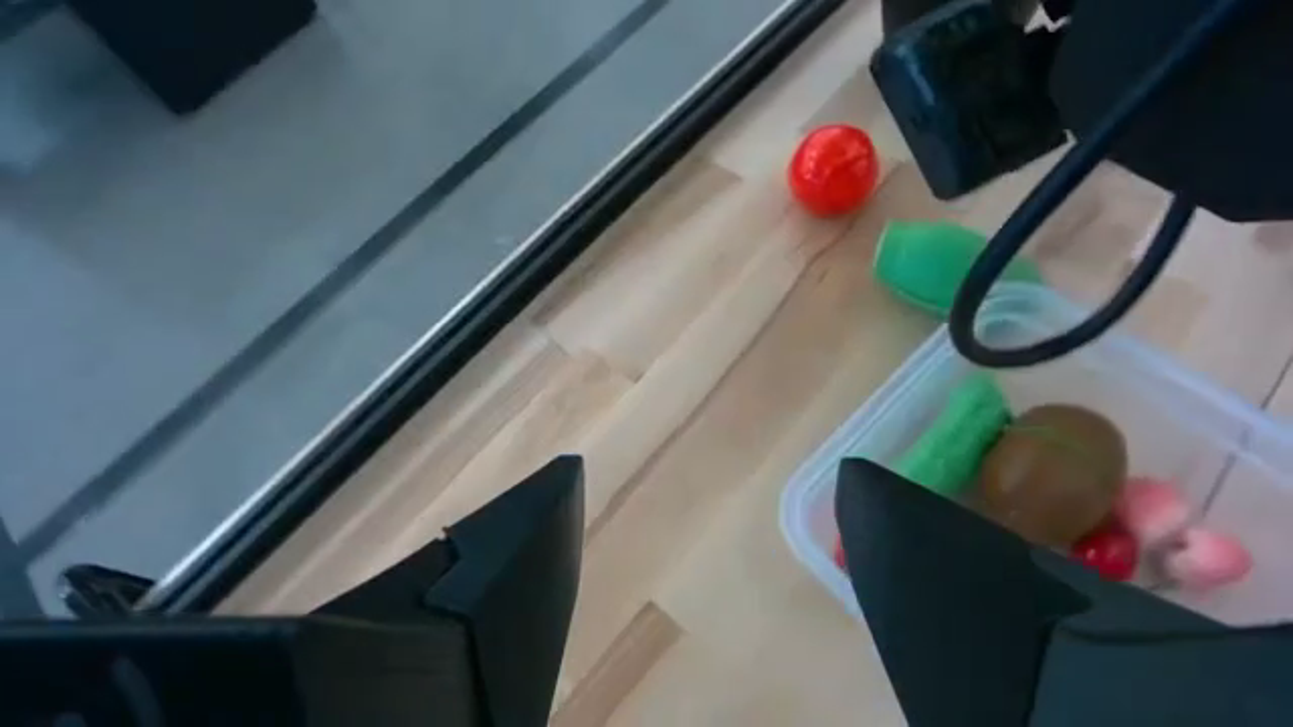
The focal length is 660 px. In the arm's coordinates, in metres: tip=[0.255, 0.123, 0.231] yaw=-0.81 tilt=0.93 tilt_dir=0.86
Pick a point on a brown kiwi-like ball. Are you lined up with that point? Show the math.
Brown kiwi-like ball: at (1053, 475)
Where the gripper would land, going straight down: (741, 681)
Error right in the image ≈ 0.138 m
Error up in the image ≈ 0.069 m
Image right, in the arm's axes = (cos(yaw), sin(yaw)) = (cos(-0.81), sin(-0.81)) = (0.689, -0.724)
Image up, in the arm's axes = (-sin(yaw), cos(yaw)) = (0.724, 0.689)
Move = error right × image right + error up × image up = 0.138 × (0.689, -0.724) + 0.069 × (0.724, 0.689) = (0.145, -0.052) m
Goal = tip + move = (0.255, 0.123) + (0.145, -0.052) = (0.400, 0.071) m
Length of the move = √(0.145² + (-0.052)²) = 0.154 m
Lined up (within 0.02 m)? 0.154 ≥ 0.02, so no
